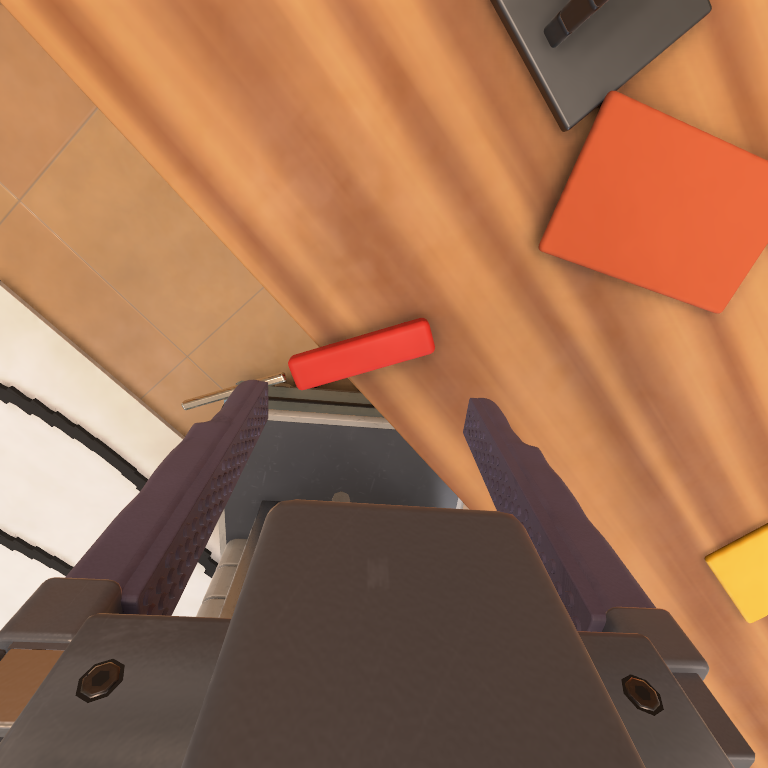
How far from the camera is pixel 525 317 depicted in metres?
0.256

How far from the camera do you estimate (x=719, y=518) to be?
1.063 feet

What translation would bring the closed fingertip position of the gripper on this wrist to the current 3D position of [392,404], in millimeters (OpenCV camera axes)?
(12, 4, 107)

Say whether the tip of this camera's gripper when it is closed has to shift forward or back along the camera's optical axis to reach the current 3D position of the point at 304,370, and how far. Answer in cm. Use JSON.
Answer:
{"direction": "forward", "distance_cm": 8.1}

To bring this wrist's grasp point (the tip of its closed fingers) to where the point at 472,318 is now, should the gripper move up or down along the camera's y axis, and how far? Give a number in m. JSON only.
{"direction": "up", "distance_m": 0.051}

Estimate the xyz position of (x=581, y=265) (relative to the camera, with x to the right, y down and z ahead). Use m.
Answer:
(0.114, -0.069, 0.237)

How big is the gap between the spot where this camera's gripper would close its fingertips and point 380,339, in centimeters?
8.4

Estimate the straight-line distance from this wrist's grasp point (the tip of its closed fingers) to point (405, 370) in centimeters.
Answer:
10.2

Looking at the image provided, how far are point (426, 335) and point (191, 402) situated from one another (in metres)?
0.154

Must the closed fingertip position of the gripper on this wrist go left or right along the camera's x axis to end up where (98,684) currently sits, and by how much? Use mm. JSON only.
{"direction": "left", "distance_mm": 27}

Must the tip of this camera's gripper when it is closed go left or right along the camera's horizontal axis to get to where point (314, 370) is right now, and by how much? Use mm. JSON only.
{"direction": "left", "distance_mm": 36}

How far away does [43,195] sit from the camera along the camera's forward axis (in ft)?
2.815

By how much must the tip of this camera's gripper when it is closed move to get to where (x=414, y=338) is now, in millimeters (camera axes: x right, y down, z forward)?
(24, -37, 76)

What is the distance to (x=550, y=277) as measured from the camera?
247mm

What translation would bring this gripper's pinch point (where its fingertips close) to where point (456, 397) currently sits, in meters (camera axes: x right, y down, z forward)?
(0.055, -0.001, 0.107)

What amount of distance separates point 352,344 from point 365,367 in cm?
1.6

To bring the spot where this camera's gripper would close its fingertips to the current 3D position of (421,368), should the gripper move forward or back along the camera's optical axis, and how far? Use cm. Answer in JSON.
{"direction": "forward", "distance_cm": 9.8}

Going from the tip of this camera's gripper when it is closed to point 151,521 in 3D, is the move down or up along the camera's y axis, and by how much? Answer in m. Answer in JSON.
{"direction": "down", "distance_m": 0.019}

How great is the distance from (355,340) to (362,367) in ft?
0.056

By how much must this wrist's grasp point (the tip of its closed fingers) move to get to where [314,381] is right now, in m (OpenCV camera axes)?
(-0.037, -0.011, 0.084)
